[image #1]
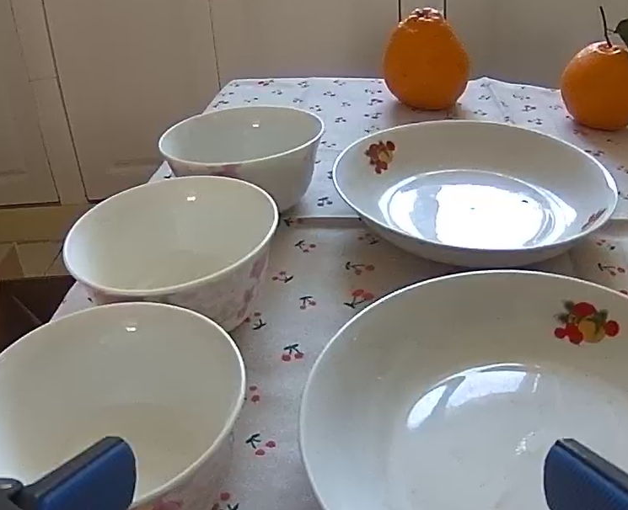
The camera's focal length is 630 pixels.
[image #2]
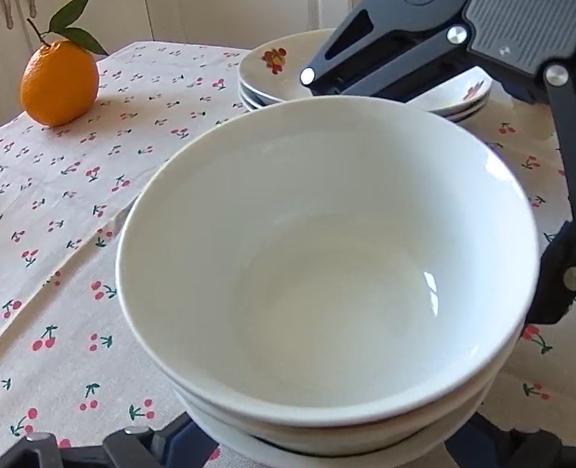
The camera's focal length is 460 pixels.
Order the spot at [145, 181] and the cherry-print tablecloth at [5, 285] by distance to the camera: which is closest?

cherry-print tablecloth at [5, 285]

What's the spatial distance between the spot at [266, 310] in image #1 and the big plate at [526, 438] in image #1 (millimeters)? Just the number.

153

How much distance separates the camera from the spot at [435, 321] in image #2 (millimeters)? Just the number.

129

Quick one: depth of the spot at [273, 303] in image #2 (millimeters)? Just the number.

143

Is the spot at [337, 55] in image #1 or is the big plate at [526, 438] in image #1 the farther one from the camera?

spot at [337, 55] in image #1

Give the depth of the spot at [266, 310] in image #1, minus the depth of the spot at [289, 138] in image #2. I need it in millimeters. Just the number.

186

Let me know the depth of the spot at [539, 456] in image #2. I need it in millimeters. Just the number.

76

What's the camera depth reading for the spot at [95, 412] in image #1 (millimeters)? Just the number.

249

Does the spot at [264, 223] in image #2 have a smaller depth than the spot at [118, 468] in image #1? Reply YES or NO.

NO

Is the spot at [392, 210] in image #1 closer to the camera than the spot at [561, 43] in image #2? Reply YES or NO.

NO

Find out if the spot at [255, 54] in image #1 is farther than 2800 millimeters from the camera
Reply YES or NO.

NO

